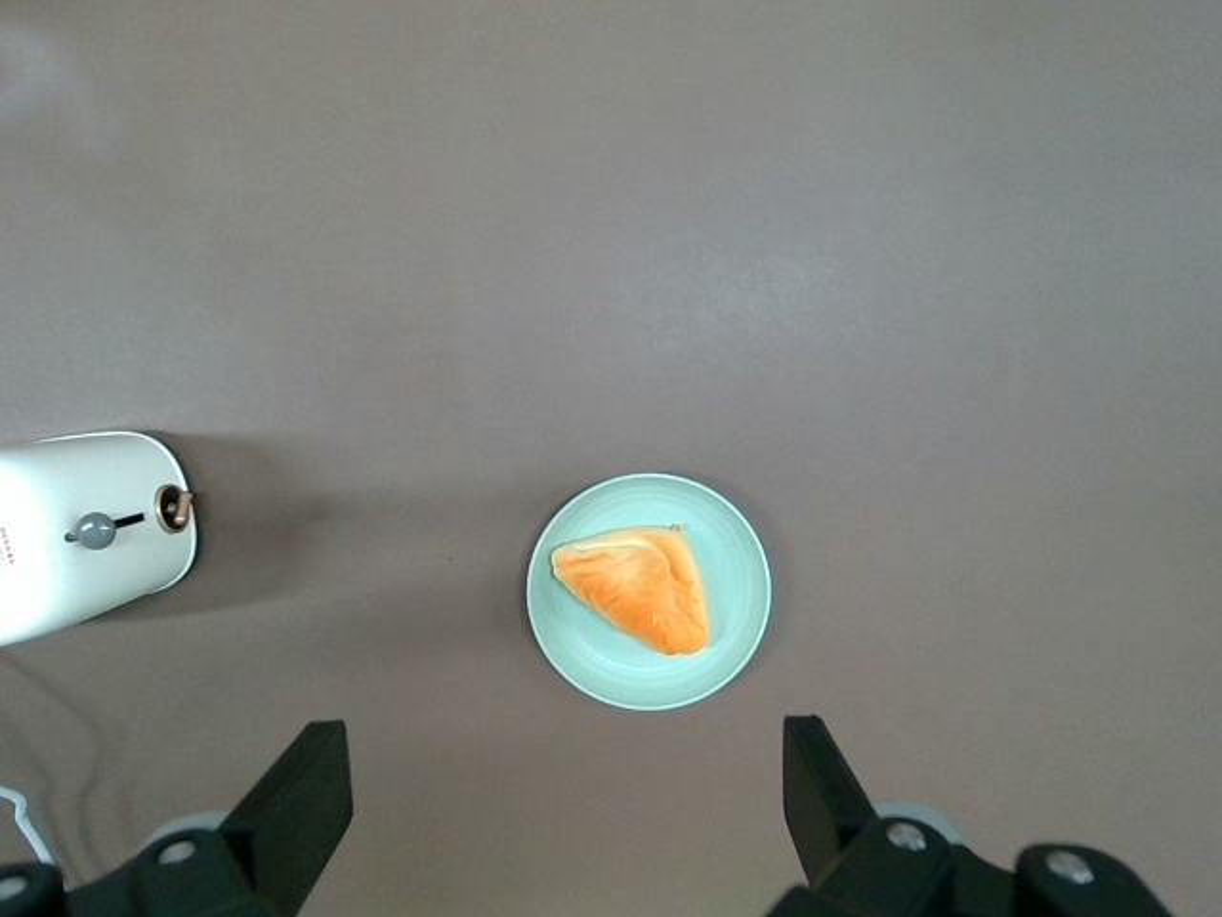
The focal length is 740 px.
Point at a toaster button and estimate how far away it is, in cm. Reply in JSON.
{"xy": [90, 530], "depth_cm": 47.8}
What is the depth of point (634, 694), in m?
0.618
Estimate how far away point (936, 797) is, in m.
0.645
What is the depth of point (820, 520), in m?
0.619
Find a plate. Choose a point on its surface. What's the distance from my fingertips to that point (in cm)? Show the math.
Where the fingertips would meet: at (573, 712), depth ~ 15.5 cm
Plate: at (734, 616), depth ~ 61.6 cm
Forward = object depth - fingertip depth = 61.6 - 15.5 = 46.1 cm
Right of the fingertips ~ 10.5 cm
Down from the fingertips ~ 7.7 cm
Distance = sqrt(forward**2 + right**2 + down**2) = sqrt(46.1**2 + 10.5**2 + 7.7**2) = 47.9 cm
